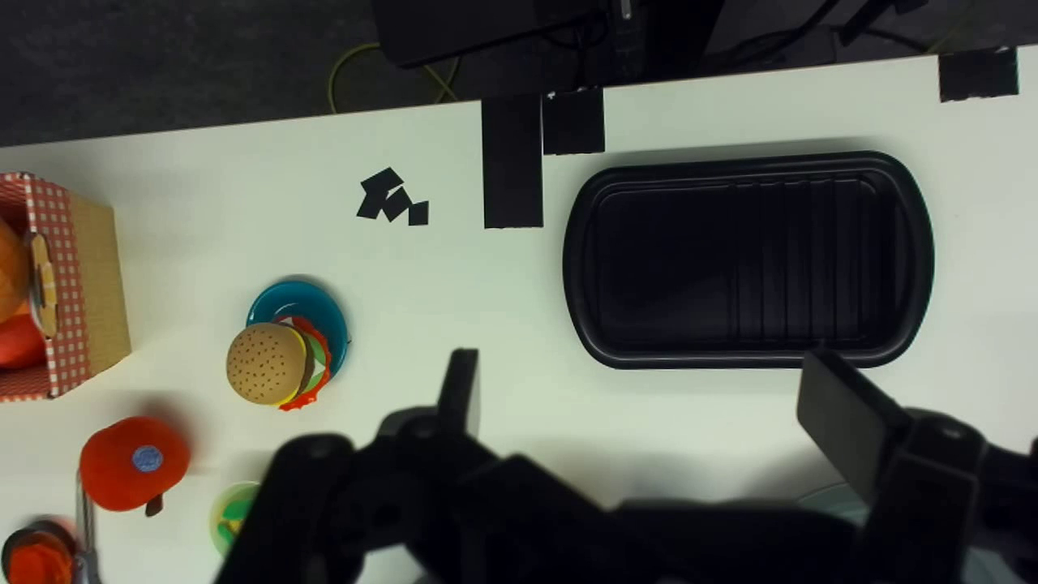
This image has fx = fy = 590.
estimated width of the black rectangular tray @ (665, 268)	15.1 centimetres
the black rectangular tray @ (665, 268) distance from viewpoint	46.2 centimetres
